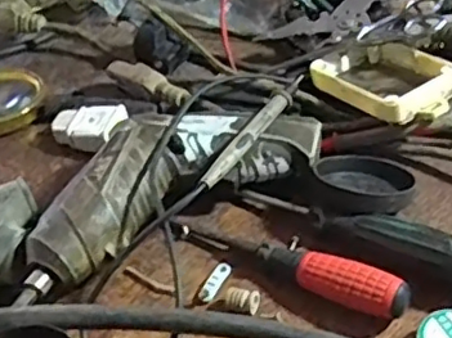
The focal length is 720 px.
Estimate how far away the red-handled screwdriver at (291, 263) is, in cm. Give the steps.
Edge pixels: (171, 222), (409, 302)
True span parallel to the image plane ≈ 13.3 cm
Span in the image = √((409 - 171)² + (302 - 222)²) = 251 px
Depth = focal length · true span / span in the image = 720 · 13.3 / 251 = 38.2 cm
